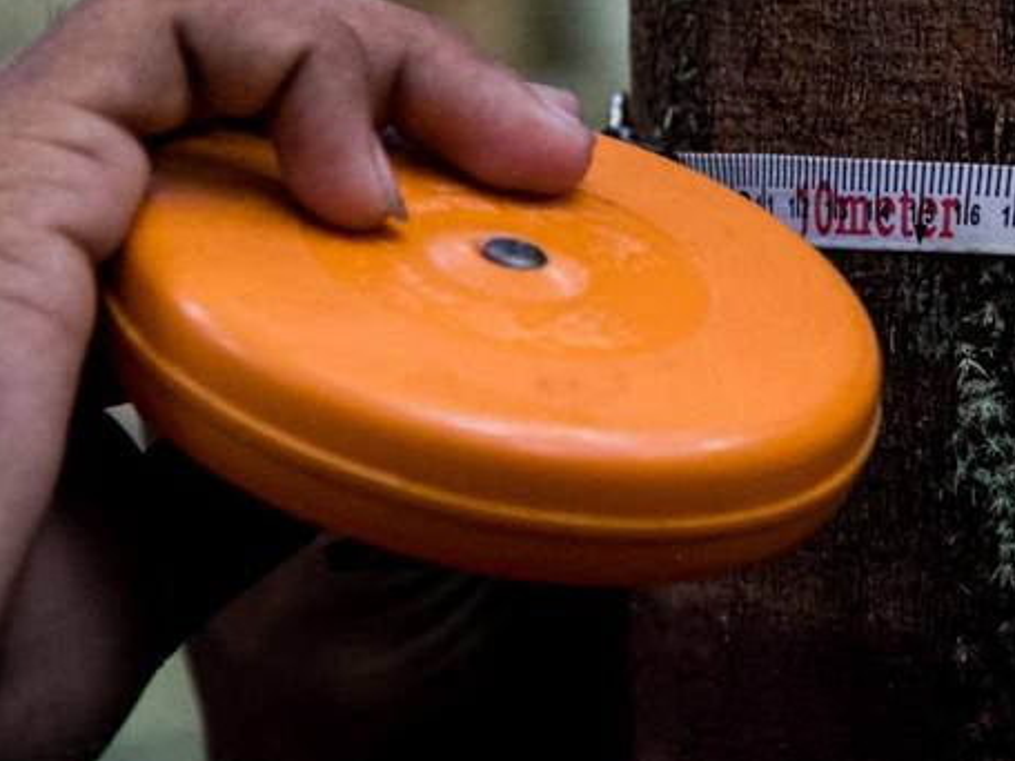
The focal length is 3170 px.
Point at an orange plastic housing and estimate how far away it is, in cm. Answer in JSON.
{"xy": [504, 366], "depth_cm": 41.9}
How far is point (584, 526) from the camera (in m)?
0.41
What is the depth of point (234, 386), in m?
0.41
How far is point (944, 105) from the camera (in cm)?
49.3
